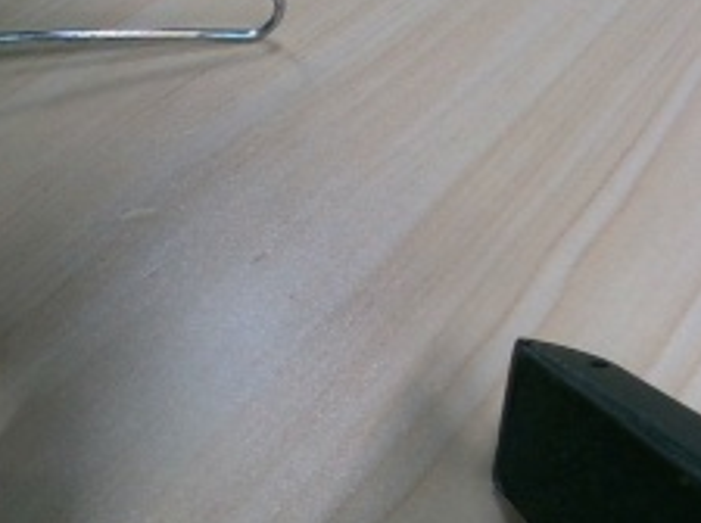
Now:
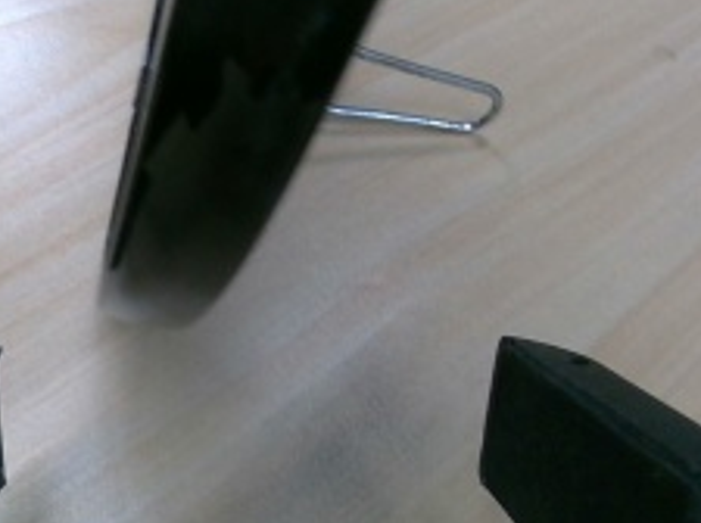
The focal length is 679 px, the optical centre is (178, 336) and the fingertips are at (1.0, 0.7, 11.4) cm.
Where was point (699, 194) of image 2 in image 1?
[510, 69]
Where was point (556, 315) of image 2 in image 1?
[355, 218]
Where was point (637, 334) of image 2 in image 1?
[444, 226]
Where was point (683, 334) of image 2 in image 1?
[495, 219]
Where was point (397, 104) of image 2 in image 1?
[181, 19]
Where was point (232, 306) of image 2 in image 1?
out of view
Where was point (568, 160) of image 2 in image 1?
[370, 52]
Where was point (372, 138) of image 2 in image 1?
[151, 60]
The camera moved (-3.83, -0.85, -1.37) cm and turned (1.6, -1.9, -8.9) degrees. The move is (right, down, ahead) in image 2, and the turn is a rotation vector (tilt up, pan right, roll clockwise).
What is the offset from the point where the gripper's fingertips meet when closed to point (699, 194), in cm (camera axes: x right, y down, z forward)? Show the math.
In image 1: (510, 69)
Lens distortion: small
Corrected for the turn = (510, 69) rotated by (-1.6, 1.9, 8.9) degrees = (571, 143)
Shift in x = 571 - 699 = -128 px
Pixels from centre = 571 - 178 = 393 px
Depth = (focal length * move right - pixels from centre * move ahead) / shift = (679 * (-3.83) - 393 * (-1.37)) / (-128) = (-2600.57 - (-538.41)) / (-128) = -2062.16 / (-128) = 16.1 cm
Right of the camera ~ 12.5 cm
Down from the camera ~ -3.4 cm
Offset = (right, down, depth) - fingertips = (12.5, -3.4, 16.1) - (1.0, 0.7, 11.4) = (11.5, -4.1, 4.7) cm
Would the fingertips close on that exact spot? no
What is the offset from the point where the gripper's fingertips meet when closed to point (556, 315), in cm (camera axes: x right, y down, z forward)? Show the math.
In image 1: (355, 218)
Lens distortion: small
Corrected for the turn = (355, 218) rotated by (-1.6, 1.9, 8.9) degrees = (393, 267)
Shift in x = 393 - 556 = -163 px
Pixels from centre = 393 - 178 = 215 px
Depth = (focal length * move right - pixels from centre * move ahead) / shift = (679 * (-3.83) - 215 * (-1.37)) / (-163) = (-2600.57 - (-294.55)) / (-163) = -2306.02 / (-163) = 14.1 cm
Right of the camera = (x - centre x) * depth / focal length = (556 - 178) * 14.1 / 679 = 7.8 cm
Down from the camera = (y - centre y) * depth / focal length = (315 - 336) * 14.1 / 679 = -0.4 cm
Offset = (right, down, depth) - fingertips = (7.8, -0.4, 14.1) - (1.0, 0.7, 11.4) = (6.8, -1.1, 2.7) cm
Would the fingertips close on that exact spot? no
